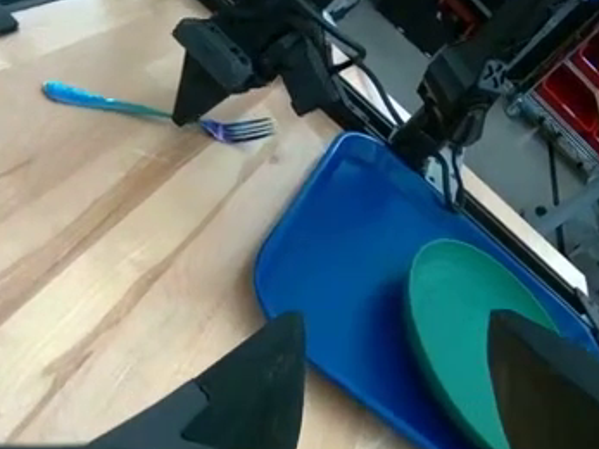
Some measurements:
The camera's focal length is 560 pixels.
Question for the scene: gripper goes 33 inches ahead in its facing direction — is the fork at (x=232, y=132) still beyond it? no
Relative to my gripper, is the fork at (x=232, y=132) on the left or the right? left
